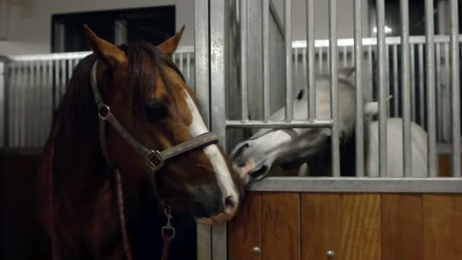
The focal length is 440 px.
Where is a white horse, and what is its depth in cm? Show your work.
Location: (320, 140)
Edges: (233, 149), (425, 134)
Size in the image = sqrt((425 - 233)**2 + (149 - 134)**2) = 193 px
Real size ~ 125.0 cm
Distance from the camera = focal length * real size / size in the image = 440 * 125.0 / 193 = 285.0 cm
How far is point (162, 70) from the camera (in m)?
2.407
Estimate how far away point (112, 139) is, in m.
2.505
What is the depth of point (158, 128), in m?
2.371
